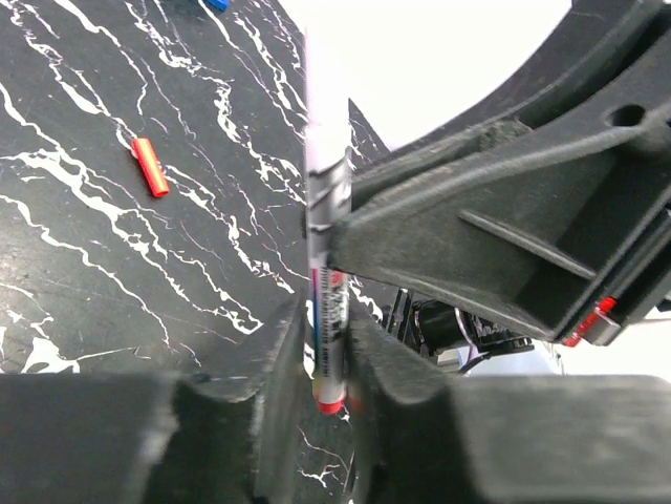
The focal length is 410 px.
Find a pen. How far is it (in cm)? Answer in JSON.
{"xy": [327, 100], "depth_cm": 8.2}
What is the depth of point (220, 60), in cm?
39.9
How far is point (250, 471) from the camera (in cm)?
6.3
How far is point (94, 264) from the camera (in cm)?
24.8
